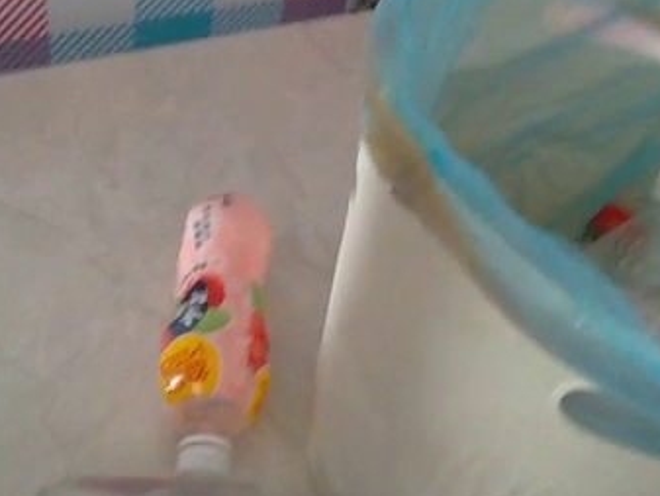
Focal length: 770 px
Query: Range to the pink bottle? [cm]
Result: about 45.1 cm
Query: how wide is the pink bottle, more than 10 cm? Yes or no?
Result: no
